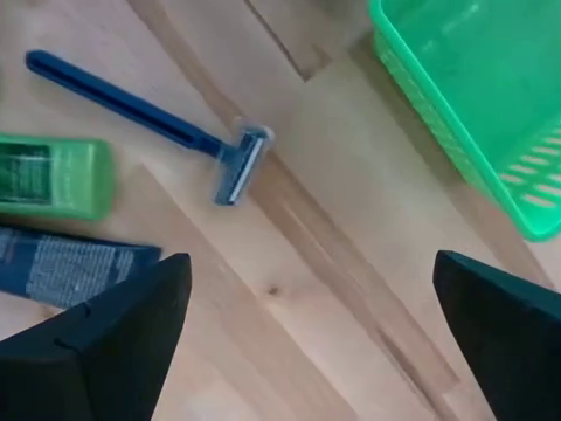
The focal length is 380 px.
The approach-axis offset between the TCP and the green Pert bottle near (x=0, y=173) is 6.1 cm.
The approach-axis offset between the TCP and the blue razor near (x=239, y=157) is 8.4 cm.
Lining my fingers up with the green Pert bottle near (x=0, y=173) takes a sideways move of 13.3 cm to the left.
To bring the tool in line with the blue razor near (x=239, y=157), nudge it left.
